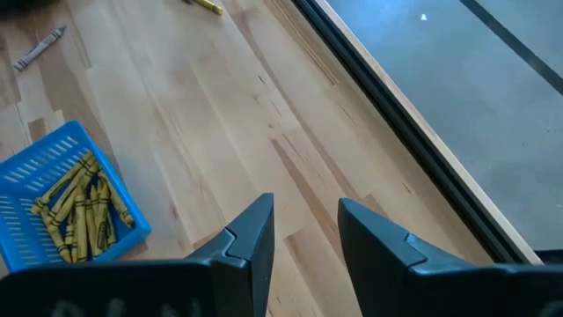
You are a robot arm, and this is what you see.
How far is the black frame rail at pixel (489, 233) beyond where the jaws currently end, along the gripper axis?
It's 16.0 cm.
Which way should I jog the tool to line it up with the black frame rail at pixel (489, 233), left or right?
That's right.
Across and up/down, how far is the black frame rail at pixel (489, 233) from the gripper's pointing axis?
Shift 20.6 cm right and 12.6 cm down.
